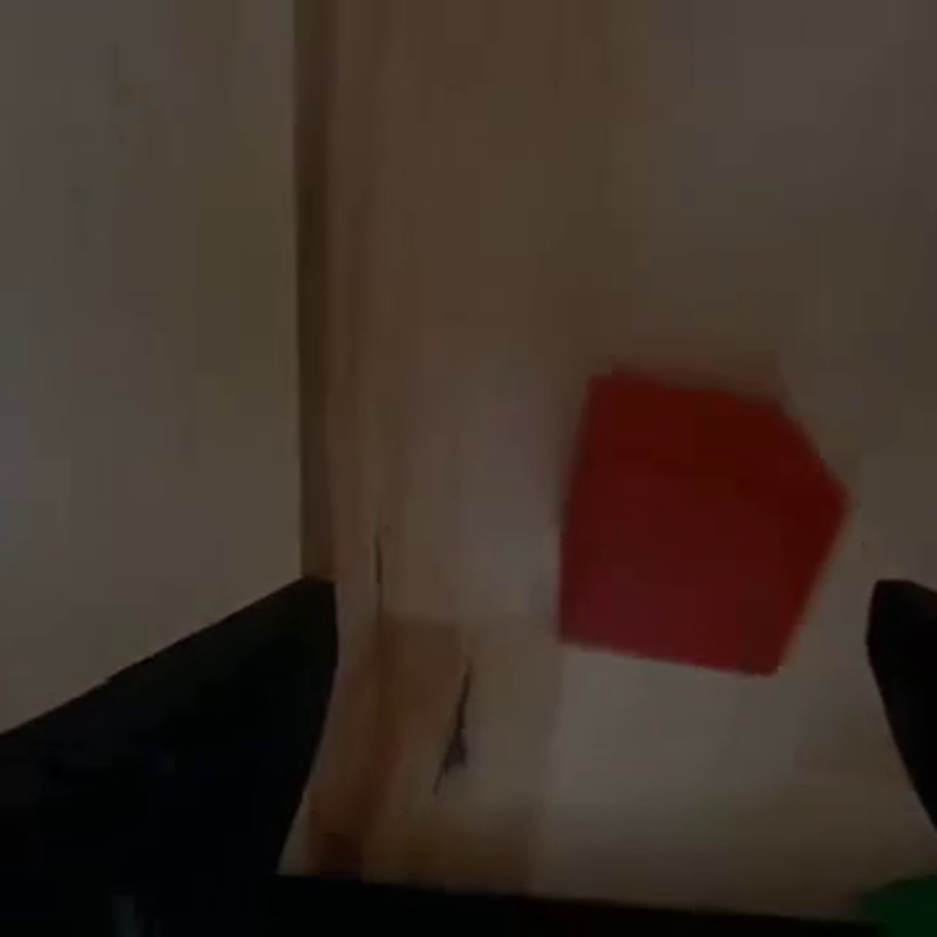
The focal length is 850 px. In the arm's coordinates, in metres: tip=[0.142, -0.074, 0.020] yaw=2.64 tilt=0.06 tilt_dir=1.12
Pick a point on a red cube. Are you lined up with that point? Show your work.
Red cube: pixel (698, 521)
Where the gripper would land: (607, 593)
Offset right in the picture ≈ 0.011 m
Offset up in the picture ≈ 0.011 m
Picture right, in the arm's axes = (cos(yaw), sin(yaw)) = (cos(2.64), sin(2.64)) = (-0.877, 0.481)
Picture up, in the arm's axes = (-sin(yaw), cos(yaw)) = (-0.481, -0.877)
Move = offset right × picture right + offset up × picture up = 0.011 × (-0.877, 0.481) + 0.011 × (-0.481, -0.877) = (-0.015, -0.004) m
New position = tip + move = (0.142, -0.074) + (-0.015, -0.004) = (0.127, -0.078) m
Length of the move = √((-0.015)² + (-0.004)²) = 0.016 m
Lined up (within 0.02 m)? 0.016 < 0.02, so yes
